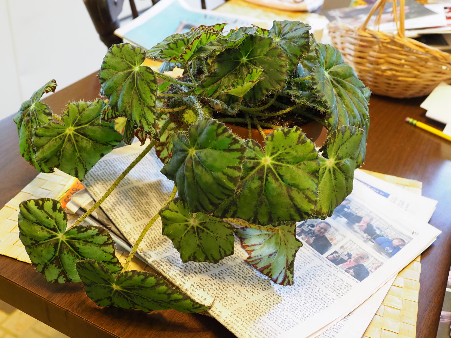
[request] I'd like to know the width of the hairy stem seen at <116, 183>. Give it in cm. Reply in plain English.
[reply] 0.5 cm, roughly.
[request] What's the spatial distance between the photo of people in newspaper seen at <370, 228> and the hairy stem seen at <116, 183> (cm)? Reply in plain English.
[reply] Estimated: 29.8 cm.
